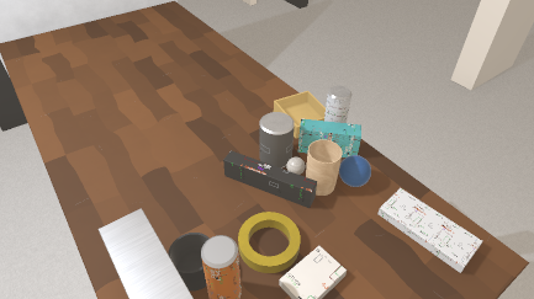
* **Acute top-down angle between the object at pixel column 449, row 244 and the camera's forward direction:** 44 degrees
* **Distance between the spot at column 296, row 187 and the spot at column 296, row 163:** 7.8 centimeters
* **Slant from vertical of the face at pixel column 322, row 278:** 90 degrees
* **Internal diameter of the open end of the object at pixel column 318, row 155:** 6.4 centimeters
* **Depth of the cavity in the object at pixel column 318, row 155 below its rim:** 9.6 centimeters
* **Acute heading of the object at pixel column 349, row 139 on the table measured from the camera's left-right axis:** 9 degrees
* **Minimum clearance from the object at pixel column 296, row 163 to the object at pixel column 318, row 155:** 1.0 centimeters
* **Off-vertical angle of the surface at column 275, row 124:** 89 degrees
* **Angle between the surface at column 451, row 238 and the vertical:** 90 degrees
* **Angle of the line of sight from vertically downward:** 46 degrees
